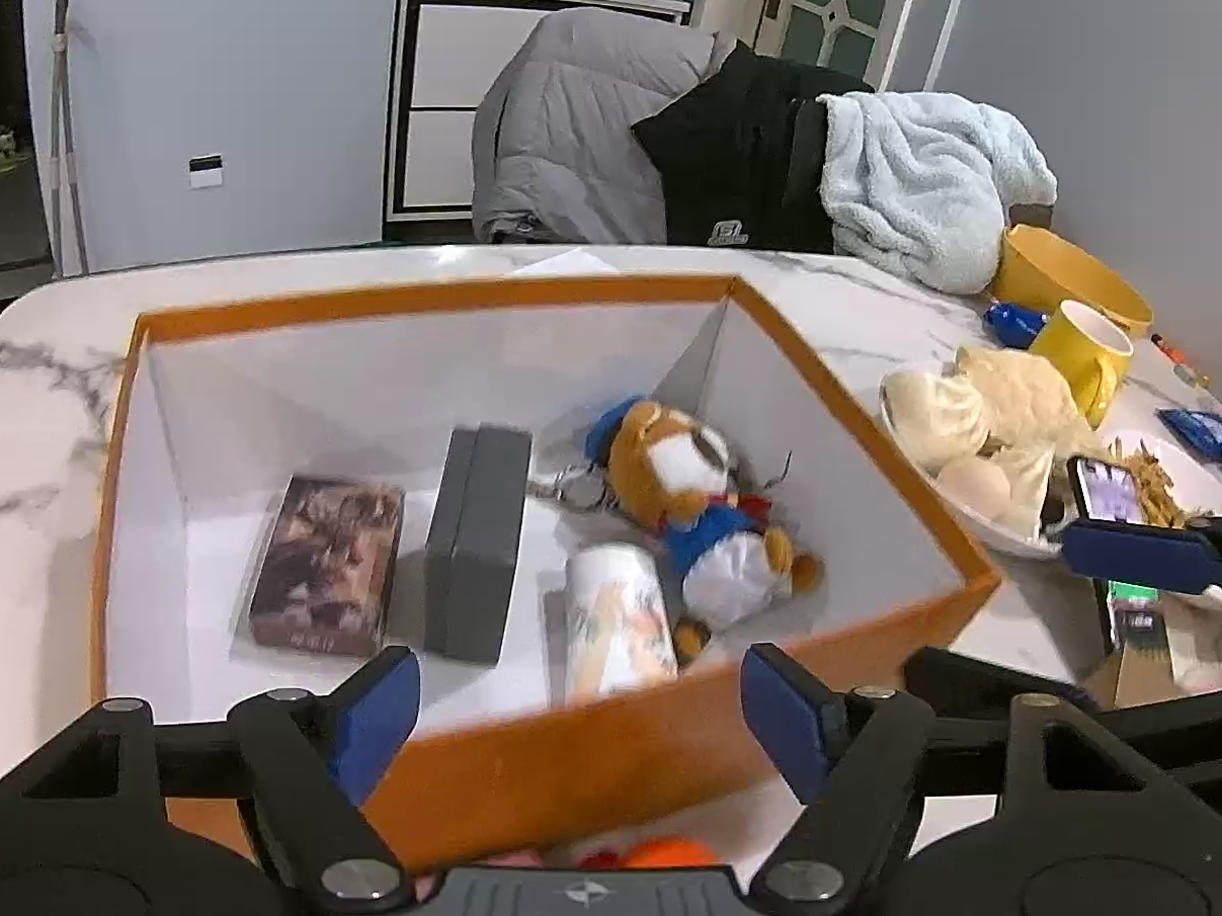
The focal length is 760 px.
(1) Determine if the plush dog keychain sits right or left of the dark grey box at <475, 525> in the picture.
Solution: Right.
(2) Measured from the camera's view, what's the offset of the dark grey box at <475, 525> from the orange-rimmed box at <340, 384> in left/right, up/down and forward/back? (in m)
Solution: 0.073 m to the right, 0.062 m down, 0.059 m back.
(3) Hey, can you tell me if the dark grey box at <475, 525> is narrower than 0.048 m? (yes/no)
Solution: Yes.
